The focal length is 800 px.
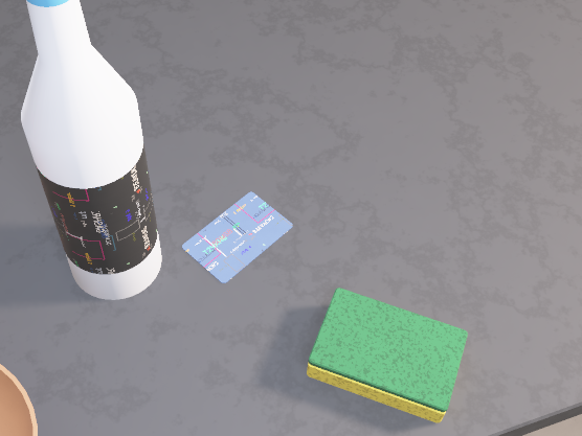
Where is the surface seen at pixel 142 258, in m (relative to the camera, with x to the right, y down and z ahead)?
(-0.117, 0.032, 0.629)

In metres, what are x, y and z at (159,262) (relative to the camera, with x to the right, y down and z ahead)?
(-0.110, 0.038, 0.669)

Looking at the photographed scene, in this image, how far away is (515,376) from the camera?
632 mm

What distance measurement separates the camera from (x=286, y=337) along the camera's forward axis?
2.108ft

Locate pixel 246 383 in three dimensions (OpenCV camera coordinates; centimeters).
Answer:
(-3.4, 12.8, 61.8)

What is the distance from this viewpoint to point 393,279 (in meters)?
0.679

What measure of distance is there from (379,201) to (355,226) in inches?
1.45

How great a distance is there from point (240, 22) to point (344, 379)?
1.414 feet

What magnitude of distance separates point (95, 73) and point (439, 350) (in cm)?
32.4

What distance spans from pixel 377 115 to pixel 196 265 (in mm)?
244

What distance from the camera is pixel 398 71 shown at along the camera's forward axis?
82.6cm

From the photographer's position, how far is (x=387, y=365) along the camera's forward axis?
601 mm

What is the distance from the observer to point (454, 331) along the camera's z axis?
62.0 centimetres

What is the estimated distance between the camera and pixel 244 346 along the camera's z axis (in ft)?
2.086

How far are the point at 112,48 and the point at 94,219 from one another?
0.323 metres

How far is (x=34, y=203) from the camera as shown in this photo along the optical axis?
0.708m

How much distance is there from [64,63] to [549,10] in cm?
61.2

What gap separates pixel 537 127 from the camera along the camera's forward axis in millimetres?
789
